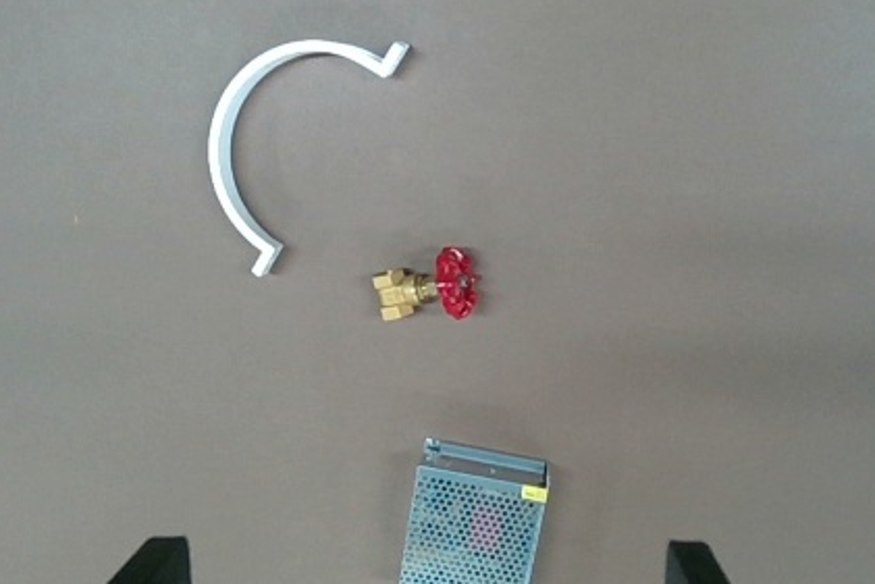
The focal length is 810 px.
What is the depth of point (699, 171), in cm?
58.2
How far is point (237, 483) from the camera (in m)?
0.653
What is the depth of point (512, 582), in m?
0.621
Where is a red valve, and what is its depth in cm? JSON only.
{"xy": [456, 273], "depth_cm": 56.5}
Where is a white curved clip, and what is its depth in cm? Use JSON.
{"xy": [237, 90], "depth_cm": 57.4}
